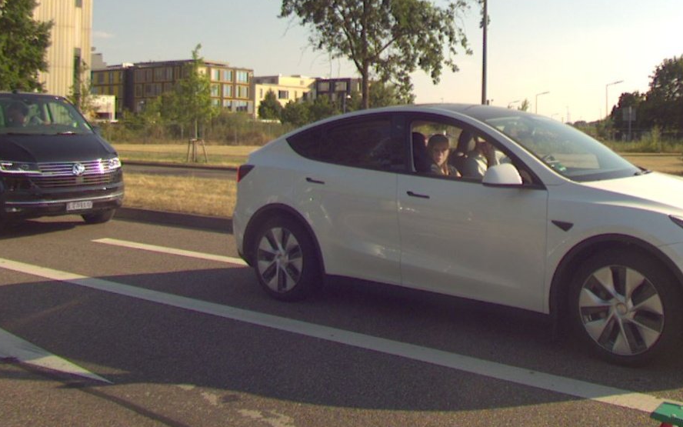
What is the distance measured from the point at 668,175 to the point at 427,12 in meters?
21.9

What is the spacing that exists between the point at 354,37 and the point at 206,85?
9.37 m

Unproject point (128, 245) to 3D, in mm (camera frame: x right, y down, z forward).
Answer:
(-2601, 355, 9733)

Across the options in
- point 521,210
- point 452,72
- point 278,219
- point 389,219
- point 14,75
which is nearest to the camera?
point 521,210

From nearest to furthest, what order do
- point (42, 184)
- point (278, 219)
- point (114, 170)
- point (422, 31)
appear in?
point (278, 219) → point (42, 184) → point (114, 170) → point (422, 31)

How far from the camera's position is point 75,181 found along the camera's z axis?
34.2 ft

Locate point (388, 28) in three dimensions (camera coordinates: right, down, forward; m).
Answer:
(1.84, -7.07, 29.55)

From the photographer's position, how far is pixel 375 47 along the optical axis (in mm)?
32776

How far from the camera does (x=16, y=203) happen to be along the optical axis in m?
10.0

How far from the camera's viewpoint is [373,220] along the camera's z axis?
19.0 feet

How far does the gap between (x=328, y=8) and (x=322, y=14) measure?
1.19 feet

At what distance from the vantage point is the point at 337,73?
102 feet

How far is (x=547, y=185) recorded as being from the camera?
4897 millimetres

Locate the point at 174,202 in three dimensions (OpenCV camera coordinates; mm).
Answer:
(-2778, -188, 13189)

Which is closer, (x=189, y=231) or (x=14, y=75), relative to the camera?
(x=189, y=231)

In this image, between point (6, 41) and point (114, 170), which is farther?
point (6, 41)

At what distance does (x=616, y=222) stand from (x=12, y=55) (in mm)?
49351

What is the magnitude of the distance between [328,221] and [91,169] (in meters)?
5.77

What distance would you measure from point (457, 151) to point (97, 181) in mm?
6228

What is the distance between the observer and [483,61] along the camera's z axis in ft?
82.9

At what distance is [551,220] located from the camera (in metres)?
4.84

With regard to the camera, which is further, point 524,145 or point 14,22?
point 14,22

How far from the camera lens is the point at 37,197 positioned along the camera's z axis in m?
10.2
